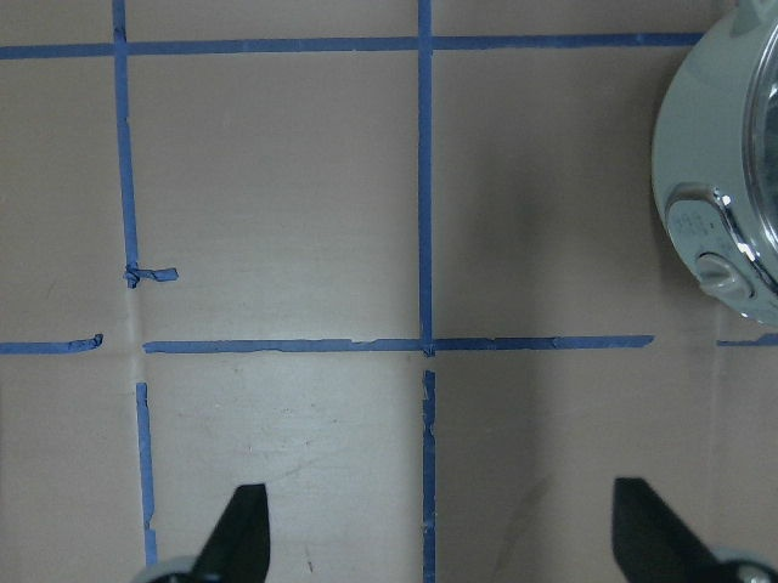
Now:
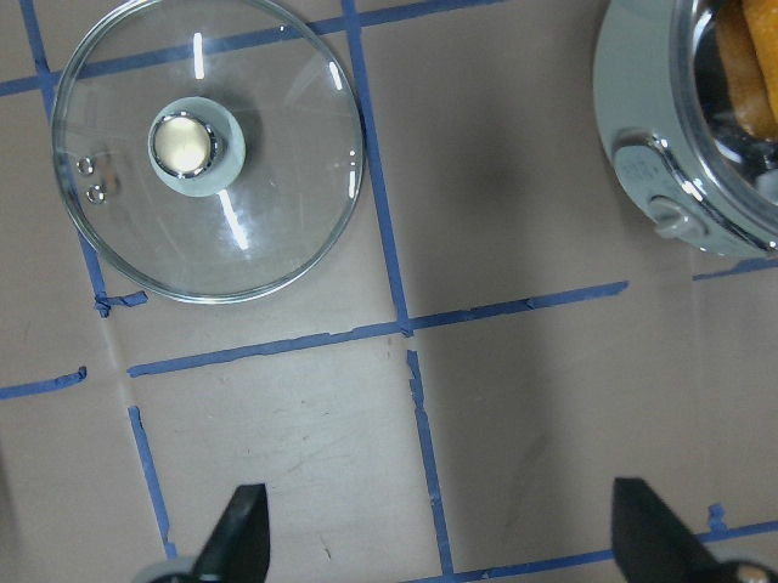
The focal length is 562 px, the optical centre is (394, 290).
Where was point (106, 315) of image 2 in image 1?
[133, 286]
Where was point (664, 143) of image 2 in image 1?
[725, 201]
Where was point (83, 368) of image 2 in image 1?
[99, 336]
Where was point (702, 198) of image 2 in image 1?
[754, 258]
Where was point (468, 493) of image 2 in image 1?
[463, 526]
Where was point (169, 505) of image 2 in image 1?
[158, 490]
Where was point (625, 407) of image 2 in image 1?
[633, 462]
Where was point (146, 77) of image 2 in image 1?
[219, 62]
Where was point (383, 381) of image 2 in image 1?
[396, 398]
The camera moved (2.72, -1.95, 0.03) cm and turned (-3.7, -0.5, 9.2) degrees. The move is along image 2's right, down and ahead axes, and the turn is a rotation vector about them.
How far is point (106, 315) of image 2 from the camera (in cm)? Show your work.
Same point in image 1: (133, 286)
Lens distortion: small
Without the rotation = (133, 286) rotated by (3.7, 0.5, -9.2) degrees = (139, 291)
Disparity in x = 139 - 106 = 33 px
Pixels from centre = 139 - 394 = -255 px
Depth = (focal length * move right - pixels from centre * move ahead) / disparity = (562 * 2.72 - (-255) * 0.03) / 33 = (1528.64 - (-7.65)) / 33 = 1536.29 / 33 = 46.6 cm
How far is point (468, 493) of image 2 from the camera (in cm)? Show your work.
Same point in image 1: (463, 526)
Lens distortion: small
Without the rotation = (463, 526) rotated by (3.7, 0.5, -9.2) degrees = (499, 471)
Disparity in x = 499 - 468 = 31 px
Pixels from centre = 499 - 394 = 105 px
Depth = (focal length * move right - pixels from centre * move ahead) / disparity = (562 * 2.72 - 105 * 0.03) / 31 = (1528.64 - 3.15) / 31 = 1525.49 / 31 = 49.2 cm
